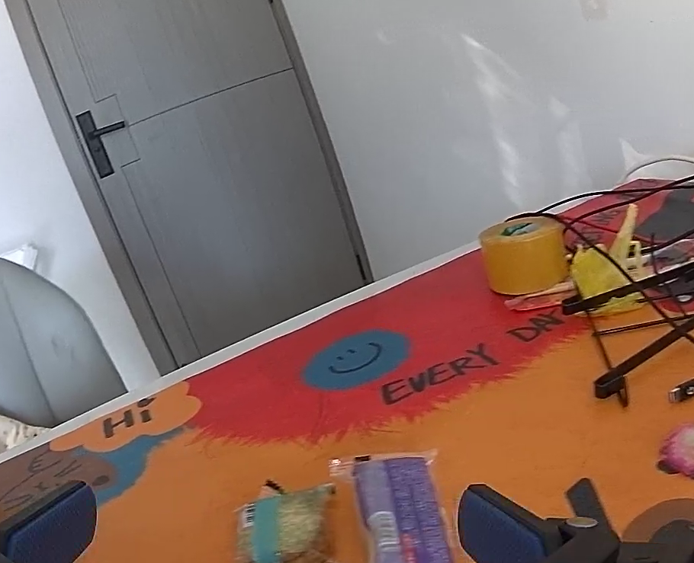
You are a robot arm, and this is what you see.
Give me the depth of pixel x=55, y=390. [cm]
Roughly 91.5 centimeters
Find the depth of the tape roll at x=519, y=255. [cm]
Roughly 50.2 centimeters
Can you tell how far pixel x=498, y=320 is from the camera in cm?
Roughly 48.6 centimeters
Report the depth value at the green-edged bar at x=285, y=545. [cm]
Roughly 27.6 centimeters
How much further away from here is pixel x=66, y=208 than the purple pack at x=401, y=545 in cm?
Roughly 151.1 centimeters
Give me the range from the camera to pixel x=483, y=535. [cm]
Roughly 11.1 centimeters
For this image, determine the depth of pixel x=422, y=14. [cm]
Roughly 117.3 centimeters
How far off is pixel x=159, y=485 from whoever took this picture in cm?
Roughly 39.1 centimeters
